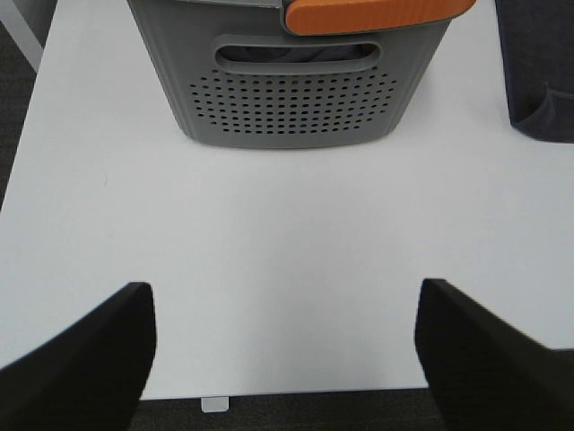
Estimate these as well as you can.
sideways move to the grey perforated basket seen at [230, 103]:
43 millimeters to the left
the grey perforated basket approach depth from the fingertips:
278 millimeters
